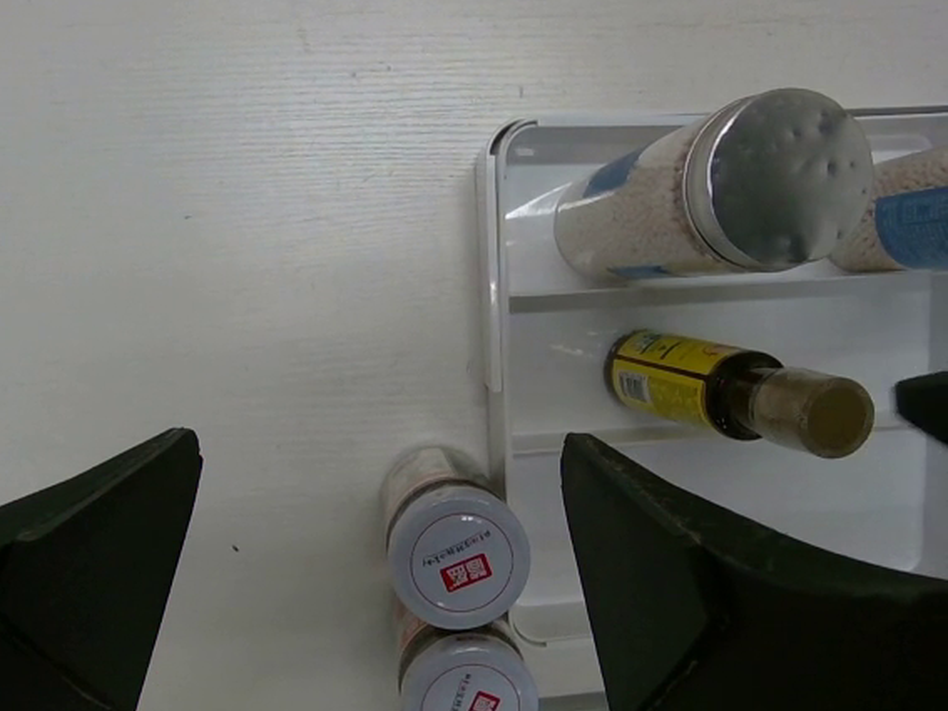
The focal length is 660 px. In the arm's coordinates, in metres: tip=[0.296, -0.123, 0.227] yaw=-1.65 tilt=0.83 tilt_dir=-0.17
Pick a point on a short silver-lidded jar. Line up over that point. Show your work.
Short silver-lidded jar: at (756, 186)
Spot straight below the gripper: (354, 379)
Error right in the image ≈ 0.124 m
Error up in the image ≈ 0.073 m
Image right, in the arm's axes = (cos(yaw), sin(yaw)) = (cos(-1.65), sin(-1.65)) = (-0.079, -0.997)
Image up, in the arm's axes = (-sin(yaw), cos(yaw)) = (0.997, -0.079)
Move = error right * image right + error up * image up = 0.124 * (-0.079, -0.997) + 0.073 * (0.997, -0.079) = (0.063, -0.129) m
Goal = tip + move = (0.296, -0.123) + (0.063, -0.129) = (0.359, -0.252) m
Distance to move = sqrt(0.063^2 + (-0.129)^2) = 0.144 m
Lined up before the move (within 0.02 m)? 0.144 >= 0.02, so no
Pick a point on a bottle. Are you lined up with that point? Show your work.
Bottle: at (738, 392)
Spot straight below the gripper: (354, 379)
Error right in the image ≈ 0.144 m
Error up in the image ≈ 0.003 m
Image right, in the arm's axes = (cos(yaw), sin(yaw)) = (cos(-1.65), sin(-1.65)) = (-0.079, -0.997)
Image up, in the arm's axes = (-sin(yaw), cos(yaw)) = (0.997, -0.079)
Move = error right * image right + error up * image up = 0.144 * (-0.079, -0.997) + 0.003 * (0.997, -0.079) = (-0.008, -0.144) m
Goal = tip + move = (0.296, -0.123) + (-0.008, -0.144) = (0.288, -0.267) m
Distance to move = sqrt((-0.008)^2 + (-0.144)^2) = 0.144 m
Lined up (within 0.02 m)? 0.144 >= 0.02, so no
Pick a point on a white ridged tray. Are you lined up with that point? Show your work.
White ridged tray: at (871, 328)
Spot straight below the gripper: (354, 379)
Error right in the image ≈ 0.298 m
Error up in the image ≈ 0.030 m
Image right, in the arm's axes = (cos(yaw), sin(yaw)) = (cos(-1.65), sin(-1.65)) = (-0.079, -0.997)
Image up, in the arm's axes = (-sin(yaw), cos(yaw)) = (0.997, -0.079)
Move = error right * image right + error up * image up = 0.298 * (-0.079, -0.997) + 0.030 * (0.997, -0.079) = (0.006, -0.299) m
Goal = tip + move = (0.296, -0.123) + (0.006, -0.299) = (0.302, -0.422) m
Distance to move = sqrt(0.006^2 + (-0.299)^2) = 0.299 m
Lined up (within 0.02 m)? 0.299 >= 0.02, so no
